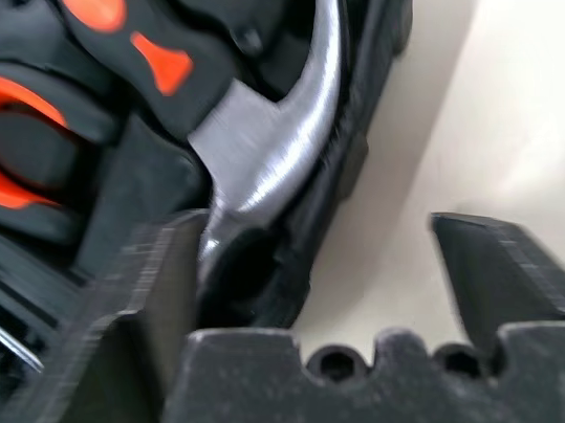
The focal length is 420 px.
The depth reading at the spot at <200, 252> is 11 cm.
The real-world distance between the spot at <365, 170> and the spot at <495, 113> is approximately 4 cm.
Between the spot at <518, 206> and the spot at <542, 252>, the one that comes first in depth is the spot at <542, 252>.
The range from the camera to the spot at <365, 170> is 12 cm.
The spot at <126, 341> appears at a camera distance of 6 cm.
